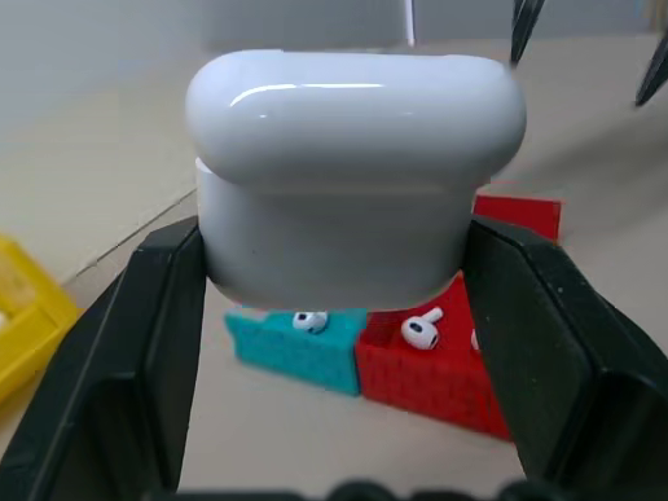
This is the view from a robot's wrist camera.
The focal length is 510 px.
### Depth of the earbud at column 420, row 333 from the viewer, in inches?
~10 inches

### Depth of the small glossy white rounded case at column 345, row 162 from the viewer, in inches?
~3 inches

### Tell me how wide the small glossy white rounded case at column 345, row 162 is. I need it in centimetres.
~5 centimetres

